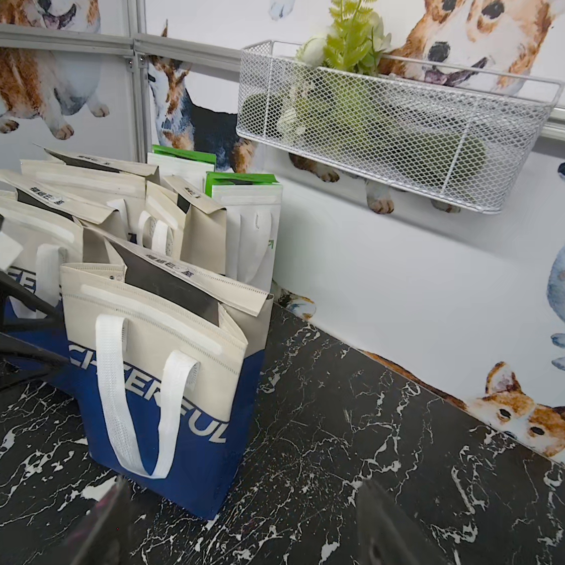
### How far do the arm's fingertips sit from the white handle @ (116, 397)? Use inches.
9.6 inches away.

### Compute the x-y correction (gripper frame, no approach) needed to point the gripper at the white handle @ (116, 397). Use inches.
The gripper should go 4.7 inches left and 4.6 inches down.

